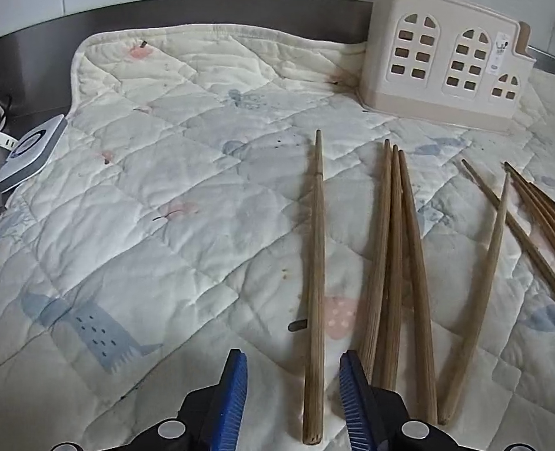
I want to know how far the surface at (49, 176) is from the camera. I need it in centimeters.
25.1 cm
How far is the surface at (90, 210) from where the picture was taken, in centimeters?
21.8 cm
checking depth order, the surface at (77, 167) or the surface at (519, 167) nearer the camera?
the surface at (77, 167)
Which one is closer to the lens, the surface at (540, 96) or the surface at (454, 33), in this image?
the surface at (454, 33)
